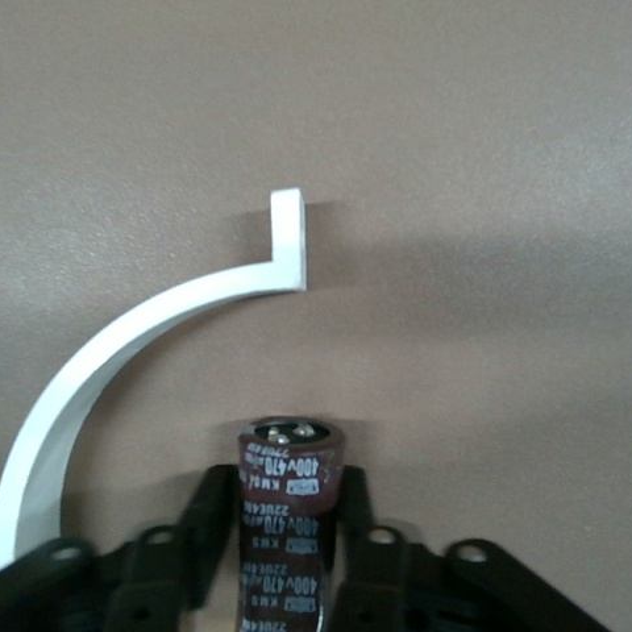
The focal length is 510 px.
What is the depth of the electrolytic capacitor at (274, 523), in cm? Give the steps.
Real size ≈ 2.5 cm
Edges: (239, 523), (334, 524)
Size in pixels = √((334 − 239)² + (524 − 523)²) = 95 px
Depth = focal length × real size / size in pixels = 510 × 2.5 / 95 = 13.4 cm
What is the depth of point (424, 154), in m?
0.15
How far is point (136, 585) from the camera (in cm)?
9.3
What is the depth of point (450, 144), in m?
0.15
